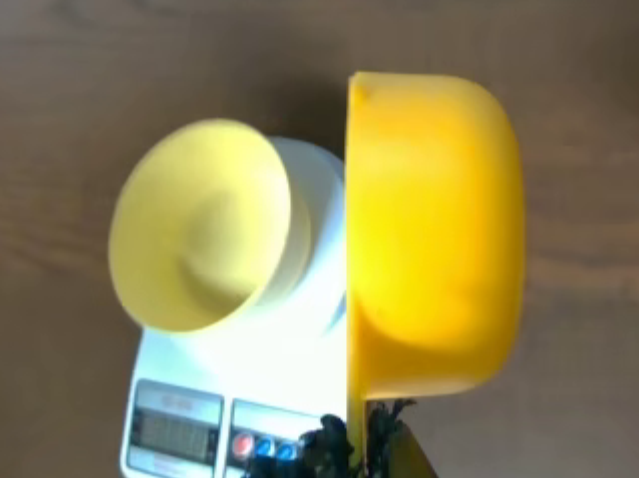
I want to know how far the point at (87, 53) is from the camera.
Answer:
566 millimeters
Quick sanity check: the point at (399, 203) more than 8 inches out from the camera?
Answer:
no
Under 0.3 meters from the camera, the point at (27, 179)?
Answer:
no
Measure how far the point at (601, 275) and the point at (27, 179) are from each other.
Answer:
456 millimeters
